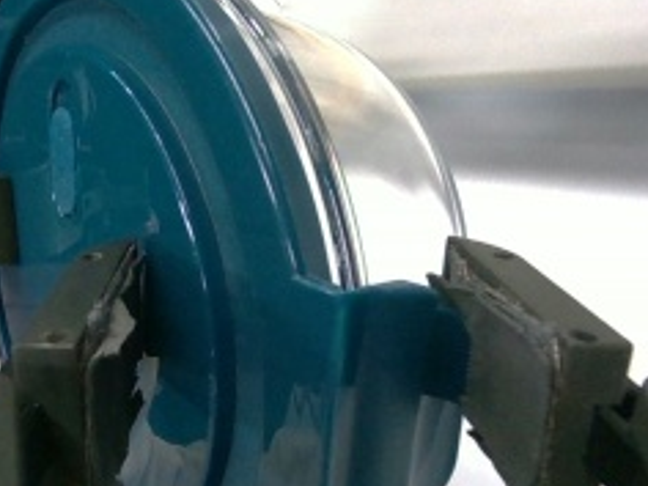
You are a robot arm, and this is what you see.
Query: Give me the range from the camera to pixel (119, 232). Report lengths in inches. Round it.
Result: 4
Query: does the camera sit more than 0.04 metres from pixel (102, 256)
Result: Yep
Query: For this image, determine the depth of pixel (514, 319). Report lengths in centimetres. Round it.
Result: 8
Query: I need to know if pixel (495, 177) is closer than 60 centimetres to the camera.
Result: Yep
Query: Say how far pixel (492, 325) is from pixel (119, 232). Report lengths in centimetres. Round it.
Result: 6
